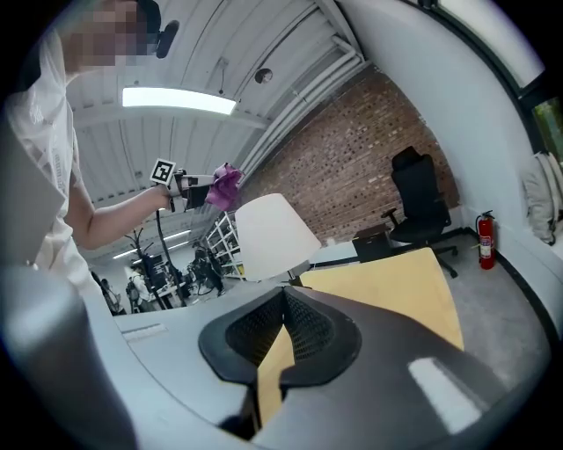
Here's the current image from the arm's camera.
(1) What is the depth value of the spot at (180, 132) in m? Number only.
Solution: 1.43
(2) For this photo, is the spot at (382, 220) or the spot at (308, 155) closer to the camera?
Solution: spot at (382, 220)
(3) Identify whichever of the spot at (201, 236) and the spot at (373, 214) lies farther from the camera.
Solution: spot at (201, 236)
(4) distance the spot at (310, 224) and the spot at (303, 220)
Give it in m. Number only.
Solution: 0.15
